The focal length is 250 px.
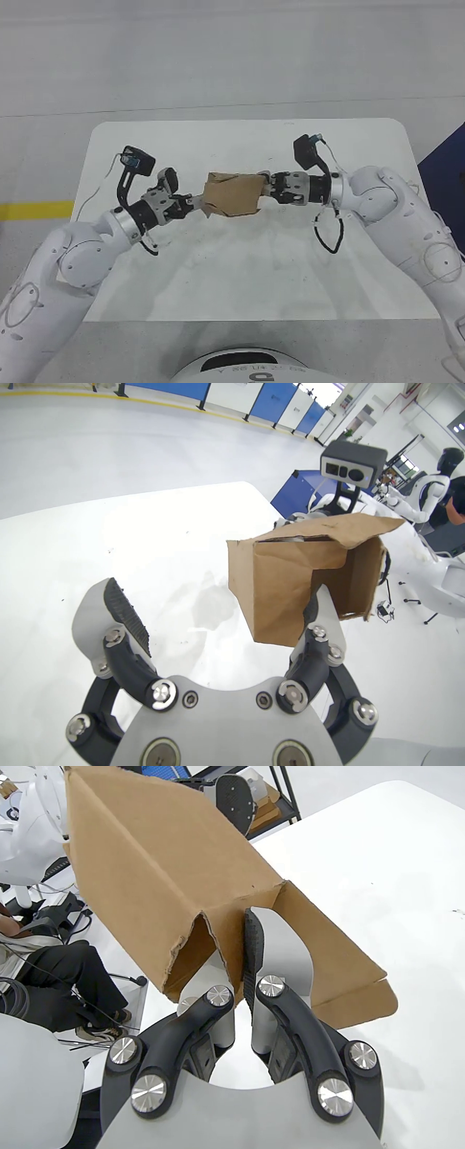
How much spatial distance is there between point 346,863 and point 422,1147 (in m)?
0.368

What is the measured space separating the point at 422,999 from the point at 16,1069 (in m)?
0.505

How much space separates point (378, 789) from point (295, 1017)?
59.9 cm

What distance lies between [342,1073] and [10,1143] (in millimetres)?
456

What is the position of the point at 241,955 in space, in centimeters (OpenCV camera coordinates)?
(0.3, -0.1, 11.3)

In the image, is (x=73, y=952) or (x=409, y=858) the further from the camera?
(x=73, y=952)

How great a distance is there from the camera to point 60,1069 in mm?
425

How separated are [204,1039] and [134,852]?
0.074 metres

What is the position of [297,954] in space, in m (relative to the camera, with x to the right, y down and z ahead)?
(0.023, -0.001, 0.091)

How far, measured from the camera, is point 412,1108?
0.203 meters

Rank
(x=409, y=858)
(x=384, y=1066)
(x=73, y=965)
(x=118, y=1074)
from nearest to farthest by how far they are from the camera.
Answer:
(x=118, y=1074) → (x=384, y=1066) → (x=409, y=858) → (x=73, y=965)

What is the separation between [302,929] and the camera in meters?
0.147

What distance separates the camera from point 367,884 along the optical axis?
344mm

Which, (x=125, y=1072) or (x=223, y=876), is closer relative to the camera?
(x=125, y=1072)

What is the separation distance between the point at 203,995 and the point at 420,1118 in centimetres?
22.9

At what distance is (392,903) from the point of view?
0.308m

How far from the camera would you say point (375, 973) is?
14.1 cm

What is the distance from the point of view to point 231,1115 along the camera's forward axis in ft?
0.201

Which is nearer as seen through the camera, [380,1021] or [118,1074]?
[118,1074]

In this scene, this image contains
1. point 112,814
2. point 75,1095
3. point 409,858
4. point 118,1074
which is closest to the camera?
point 118,1074

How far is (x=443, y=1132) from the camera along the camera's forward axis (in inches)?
7.26

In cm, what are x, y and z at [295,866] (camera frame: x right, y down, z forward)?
(11.4, -17.2, 44.8)

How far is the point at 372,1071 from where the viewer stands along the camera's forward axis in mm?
65
